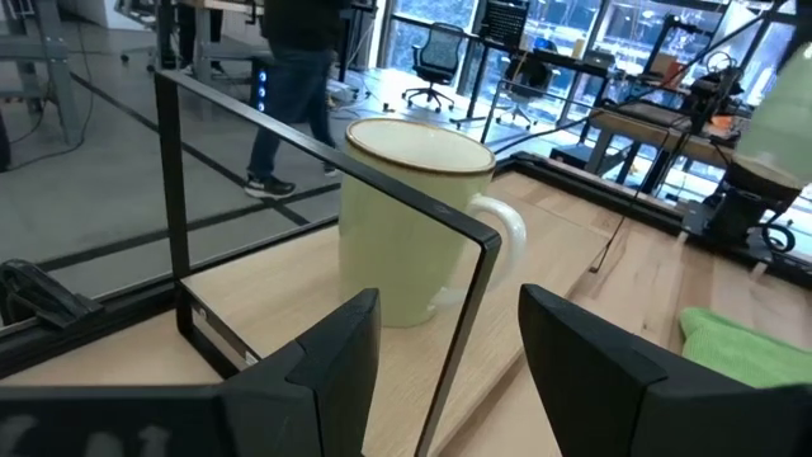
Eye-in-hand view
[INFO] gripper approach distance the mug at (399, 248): 13.3 cm
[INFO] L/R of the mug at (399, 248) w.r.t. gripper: Left
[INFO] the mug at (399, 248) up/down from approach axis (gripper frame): Down by 3.8 cm
